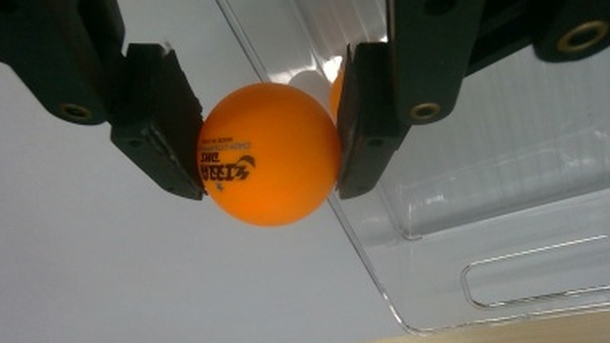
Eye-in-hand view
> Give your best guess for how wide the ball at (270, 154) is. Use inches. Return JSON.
{"value_in": 1.2}
